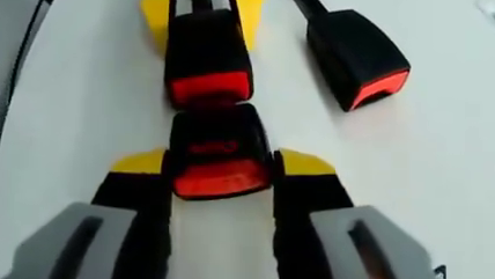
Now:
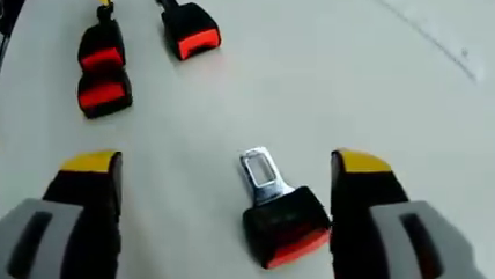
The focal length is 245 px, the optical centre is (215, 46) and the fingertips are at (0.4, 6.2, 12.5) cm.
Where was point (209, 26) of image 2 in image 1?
[401, 65]
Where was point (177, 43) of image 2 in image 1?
[358, 87]
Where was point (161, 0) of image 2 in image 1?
out of view
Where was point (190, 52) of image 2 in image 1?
[364, 100]
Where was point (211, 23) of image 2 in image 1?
[402, 61]
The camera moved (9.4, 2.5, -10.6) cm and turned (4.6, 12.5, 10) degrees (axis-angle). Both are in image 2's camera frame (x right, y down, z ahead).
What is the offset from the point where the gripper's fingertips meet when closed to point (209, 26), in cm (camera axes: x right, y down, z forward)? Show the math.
Match in image 1: (401, 65)
Lens distortion: too large to triangulate
Estimated depth: about 24.8 cm
Right of the camera = (x - centre x) * depth / focal length = (209 - 215) * 24.8 / 245 = -0.6 cm
Down from the camera = (y - centre y) * depth / focal length = (26 - 46) * 24.8 / 245 = -2.0 cm
From the fingertips = (right, down, depth) - fingertips = (-0.6, -2.0, 24.8) - (0.4, 6.2, 12.5) = (-1.0, -8.2, 12.3) cm
Between the fingers? no
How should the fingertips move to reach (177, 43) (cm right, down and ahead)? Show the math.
Match in image 1: (358, 87)
Lens distortion: too large to triangulate
Estimated depth: about 23.9 cm
Right of the camera = (x - centre x) * depth / focal length = (177 - 215) * 23.9 / 245 = -3.7 cm
Down from the camera = (y - centre y) * depth / focal length = (43 - 46) * 23.9 / 245 = -0.3 cm
From the fingertips = (right, down, depth) - fingertips = (-3.7, -0.3, 23.9) - (0.4, 6.2, 12.5) = (-4.1, -6.5, 11.4) cm
Between the fingers? no
